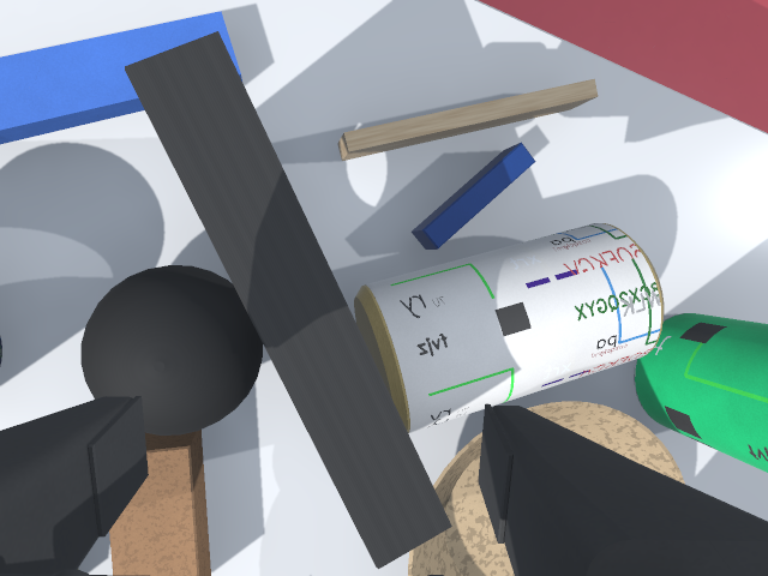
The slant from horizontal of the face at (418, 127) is 0°.
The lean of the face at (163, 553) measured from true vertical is 90°.
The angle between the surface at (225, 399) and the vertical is 39°.
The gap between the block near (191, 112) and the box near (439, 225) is 5.3 centimetres.
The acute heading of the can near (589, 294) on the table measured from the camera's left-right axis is 14°.
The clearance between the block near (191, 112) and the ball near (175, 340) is 0.5 centimetres.
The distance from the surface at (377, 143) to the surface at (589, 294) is 11.0 centimetres.
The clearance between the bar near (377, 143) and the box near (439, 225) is 1.2 centimetres.
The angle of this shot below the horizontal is 78°.
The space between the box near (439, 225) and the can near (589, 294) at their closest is 0.8 centimetres.
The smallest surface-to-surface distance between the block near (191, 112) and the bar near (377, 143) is 3.6 centimetres.
